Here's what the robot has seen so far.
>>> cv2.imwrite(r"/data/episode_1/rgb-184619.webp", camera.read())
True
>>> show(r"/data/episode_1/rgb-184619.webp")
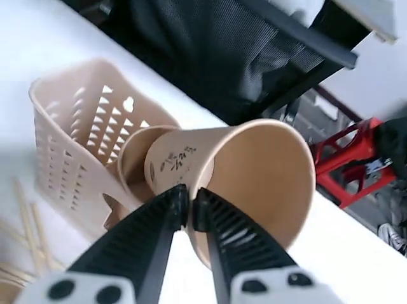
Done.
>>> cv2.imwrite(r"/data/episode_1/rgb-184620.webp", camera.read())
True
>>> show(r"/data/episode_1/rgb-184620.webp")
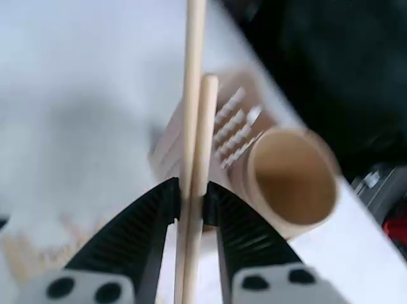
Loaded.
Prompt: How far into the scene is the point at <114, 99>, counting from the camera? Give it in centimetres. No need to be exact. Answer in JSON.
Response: {"value_cm": 39}

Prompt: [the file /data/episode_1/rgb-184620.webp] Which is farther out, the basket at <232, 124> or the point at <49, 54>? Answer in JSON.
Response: {"value": "point at <49, 54>"}

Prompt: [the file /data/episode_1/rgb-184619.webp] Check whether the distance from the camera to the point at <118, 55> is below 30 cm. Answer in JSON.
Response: {"value": false}

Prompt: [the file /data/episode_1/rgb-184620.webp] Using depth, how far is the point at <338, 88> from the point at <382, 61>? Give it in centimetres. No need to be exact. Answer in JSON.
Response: {"value_cm": 9}

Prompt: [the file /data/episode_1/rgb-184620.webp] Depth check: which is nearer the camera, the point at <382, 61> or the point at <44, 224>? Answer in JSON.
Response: {"value": "point at <44, 224>"}

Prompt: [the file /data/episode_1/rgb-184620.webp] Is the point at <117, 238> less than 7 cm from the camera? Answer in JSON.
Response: {"value": false}

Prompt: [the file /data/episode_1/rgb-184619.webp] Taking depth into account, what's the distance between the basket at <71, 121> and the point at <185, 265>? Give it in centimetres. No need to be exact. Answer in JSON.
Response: {"value_cm": 20}

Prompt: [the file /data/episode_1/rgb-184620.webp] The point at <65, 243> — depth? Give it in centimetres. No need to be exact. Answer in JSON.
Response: {"value_cm": 30}

